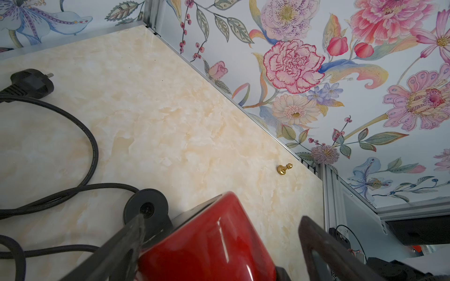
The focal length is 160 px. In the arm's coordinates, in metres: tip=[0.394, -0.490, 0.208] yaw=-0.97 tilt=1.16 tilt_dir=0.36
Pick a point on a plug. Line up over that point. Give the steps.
Plug: pixel (36, 85)
Going straight down, the gripper lands at: (223, 226)
Gap right in the image ≈ -0.220 m
Gap up in the image ≈ 0.176 m
Image right, in the arm's axes = (cos(yaw), sin(yaw)) = (cos(-0.97), sin(-0.97)) = (0.565, -0.825)
Image up, in the arm's axes = (-sin(yaw), cos(yaw)) = (0.825, 0.565)
Move = gap right × image right + gap up × image up = -0.220 × (0.565, -0.825) + 0.176 × (0.825, 0.565) = (0.021, 0.281) m
Target = tip + move = (0.394, -0.490) + (0.021, 0.281) = (0.415, -0.209) m
Length of the move = √(0.021² + 0.281²) = 0.282 m
Lined up before moving (within 0.02 m)? 0.282 ≥ 0.02, so no
